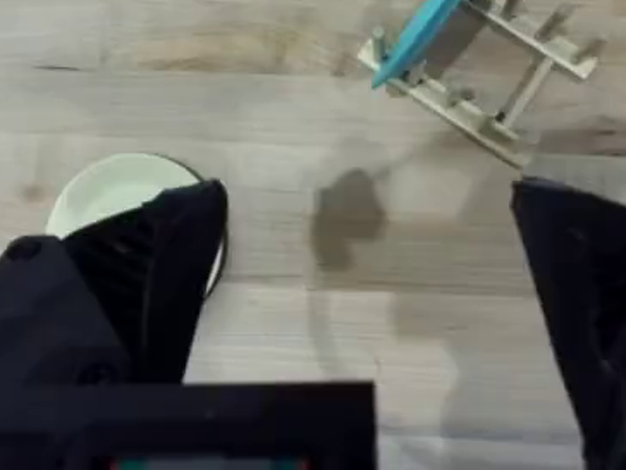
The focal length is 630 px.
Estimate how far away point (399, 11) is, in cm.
41.2
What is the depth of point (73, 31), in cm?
42.2
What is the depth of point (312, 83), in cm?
41.1
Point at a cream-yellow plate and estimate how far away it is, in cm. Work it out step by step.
Location: (126, 178)
Opposite edges: (52, 210), (172, 162)
Apparent size = √((172 − 52)² + (210 − 162)²) = 129 px
Physical size ≈ 8.4 cm
Distance from the camera = focal length × physical size / apparent size = 630 × 8.4 / 129 = 41.0 cm
